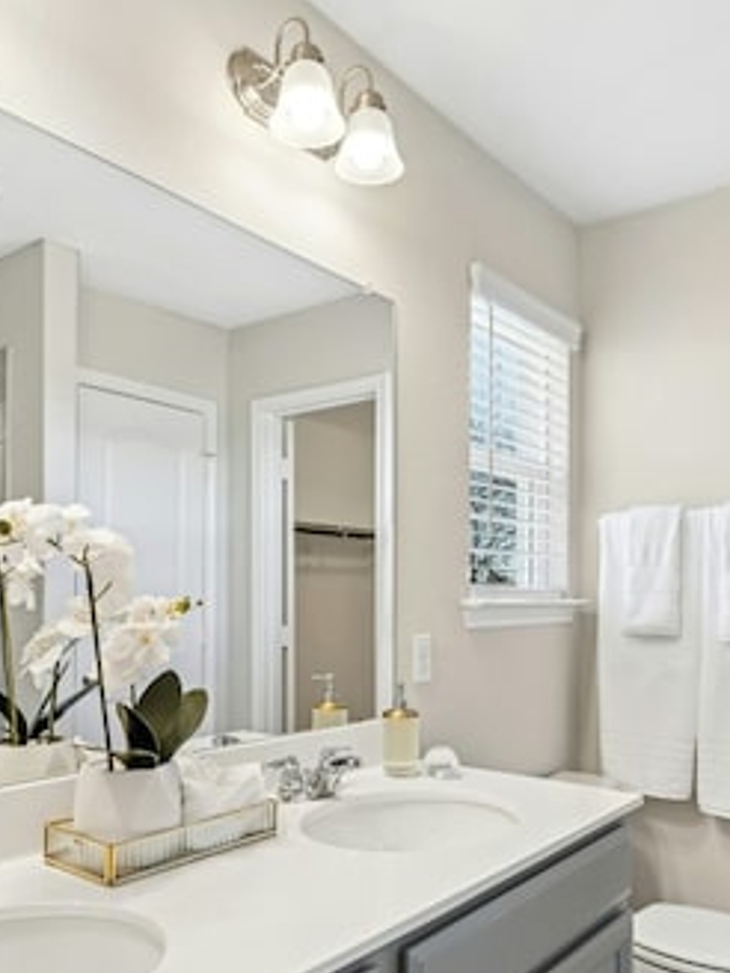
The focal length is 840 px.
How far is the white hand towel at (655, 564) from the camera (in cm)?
241.4
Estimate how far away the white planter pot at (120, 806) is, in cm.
114.1
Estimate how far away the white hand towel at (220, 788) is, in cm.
128.0
